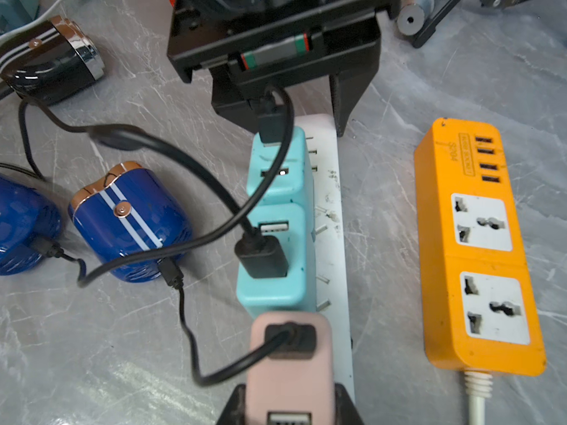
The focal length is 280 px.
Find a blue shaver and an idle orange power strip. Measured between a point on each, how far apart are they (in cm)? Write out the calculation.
Blue shaver: pixel (130, 220), depth ≈ 16.6 cm
Idle orange power strip: pixel (475, 246), depth ≈ 16.9 cm
Offset across the image ≈ 20.5 cm
Depth offset = 16.9 − 16.6 = 0.3 cm
Distance = √(offset across the image² + depth offset²) = √(20.5² + 0.3²) = 20.5 cm
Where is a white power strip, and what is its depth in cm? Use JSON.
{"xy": [331, 236], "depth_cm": 16.8}
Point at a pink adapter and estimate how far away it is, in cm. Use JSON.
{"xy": [288, 376], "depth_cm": 8.2}
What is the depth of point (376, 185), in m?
0.219
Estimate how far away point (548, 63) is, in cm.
28.0
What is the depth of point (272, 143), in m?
0.151
